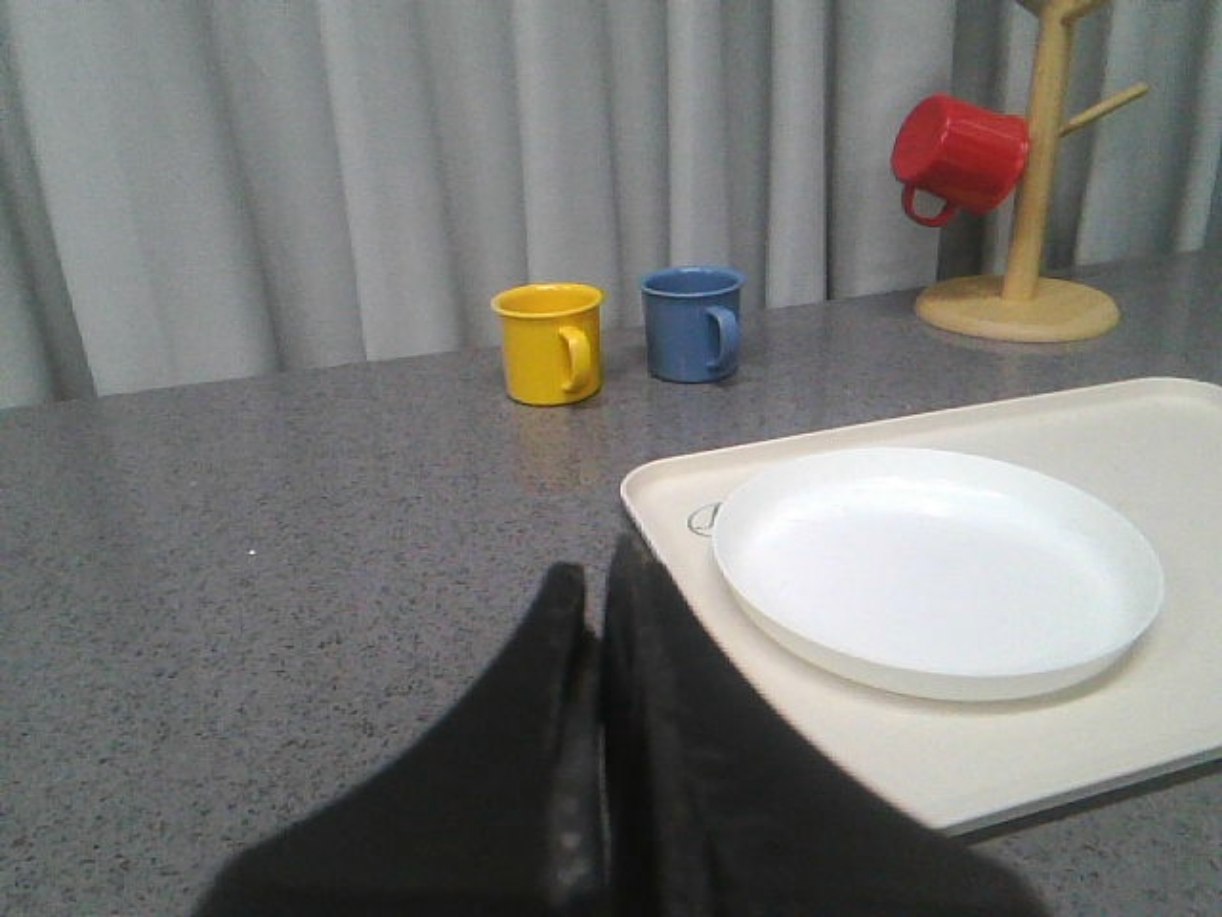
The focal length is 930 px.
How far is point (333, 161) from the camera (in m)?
0.705
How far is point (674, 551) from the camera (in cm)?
45.3
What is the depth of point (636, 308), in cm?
80.9
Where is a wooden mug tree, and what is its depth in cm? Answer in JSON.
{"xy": [1020, 304], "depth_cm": 75.7}
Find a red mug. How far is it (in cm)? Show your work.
Pixel: (961, 151)
Opposite edges: (893, 147), (1014, 183)
Span in pixels = sqrt((1014 - 893)^2 + (183 - 147)^2) = 126 px
Real span: about 9.3 cm
Depth = focal length * real span / span in pixels = 930 * 9.3 / 126 = 68.6 cm
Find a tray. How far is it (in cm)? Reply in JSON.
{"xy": [1138, 444], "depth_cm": 53.4}
